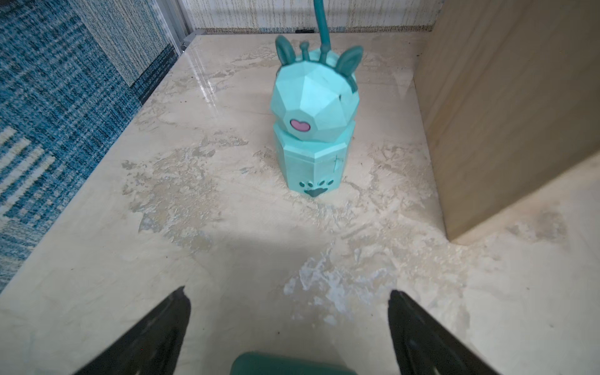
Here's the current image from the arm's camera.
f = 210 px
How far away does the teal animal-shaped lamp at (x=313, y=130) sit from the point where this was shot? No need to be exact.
About 13 centimeters

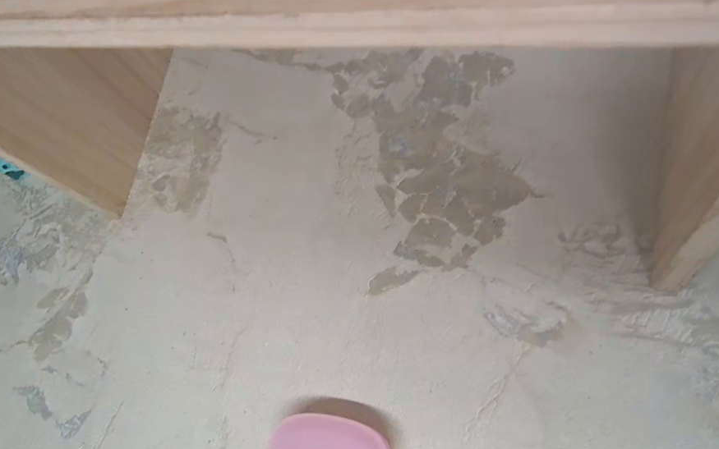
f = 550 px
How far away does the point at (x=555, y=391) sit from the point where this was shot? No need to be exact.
About 31 centimeters

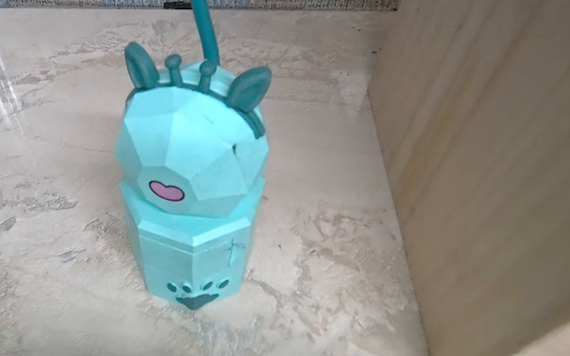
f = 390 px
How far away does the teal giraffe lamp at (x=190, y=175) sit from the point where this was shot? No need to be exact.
About 13 centimeters

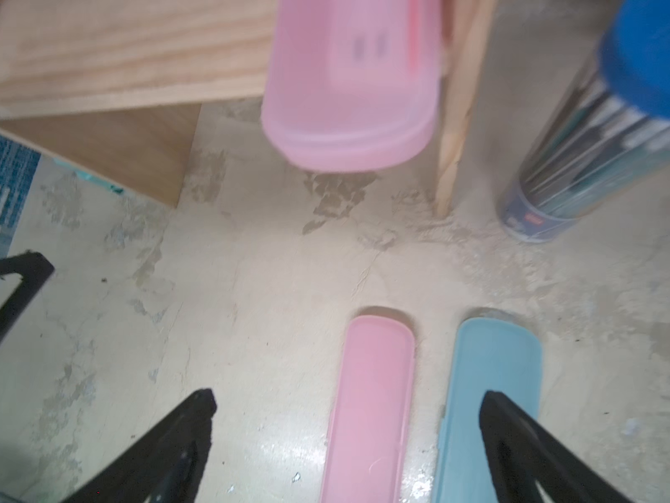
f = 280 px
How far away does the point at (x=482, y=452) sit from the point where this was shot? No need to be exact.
About 26 centimeters

